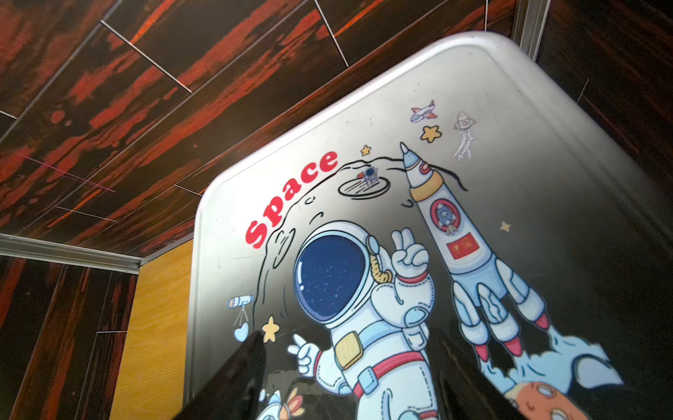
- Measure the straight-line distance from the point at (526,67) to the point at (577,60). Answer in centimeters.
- approx. 26.1 centimeters
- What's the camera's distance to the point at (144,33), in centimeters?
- approx. 28.7 centimeters
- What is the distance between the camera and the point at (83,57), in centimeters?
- approx. 29.6 centimeters
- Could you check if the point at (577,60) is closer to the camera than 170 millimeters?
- nope
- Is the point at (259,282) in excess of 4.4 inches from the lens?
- yep
